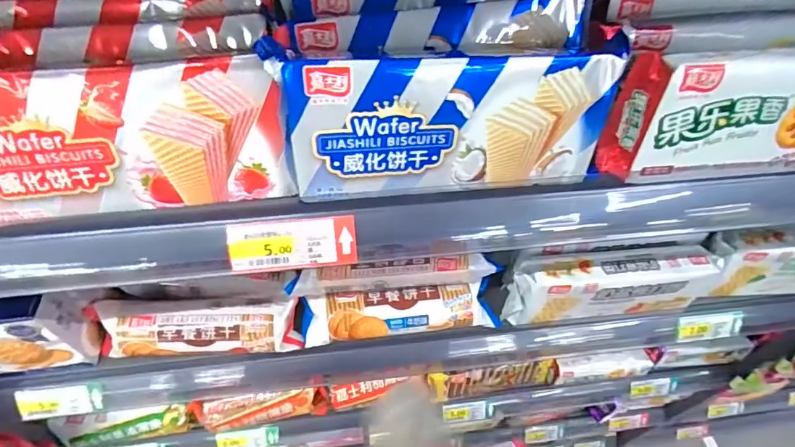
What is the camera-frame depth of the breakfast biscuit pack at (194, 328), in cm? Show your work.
Opposite edges: (102, 326), (292, 325)
True size across the view ~ 21.7 cm
Apparent size = sqrt((292 - 102)**2 + (326 - 325)**2) = 190 px
Focal length ~ 470 px
Distance = focal length * true size / apparent size = 470 * 21.7 / 190 = 53.7 cm
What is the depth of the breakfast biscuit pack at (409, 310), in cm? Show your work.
Opposite edges: (295, 329), (488, 308)
True size across the view ~ 22.7 cm
Apparent size = sqrt((488 - 295)**2 + (329 - 308)**2) = 194 px
Distance = focal length * true size / apparent size = 470 * 22.7 / 194 = 55.0 cm
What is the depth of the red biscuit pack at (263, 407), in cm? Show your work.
Opposite edges: (192, 415), (322, 399)
True size across the view ~ 19.8 cm
Apparent size = sqrt((322 - 192)**2 + (415 - 399)**2) = 131 px
Distance = focal length * true size / apparent size = 470 * 19.8 / 131 = 71.0 cm
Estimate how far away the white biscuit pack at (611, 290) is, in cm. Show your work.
Opposite edges: (507, 293), (721, 274)
True size across the view ~ 25.6 cm
Apparent size = sqrt((721 - 507)**2 + (293 - 274)**2) = 215 px
Distance = focal length * true size / apparent size = 470 * 25.6 / 215 = 56.0 cm
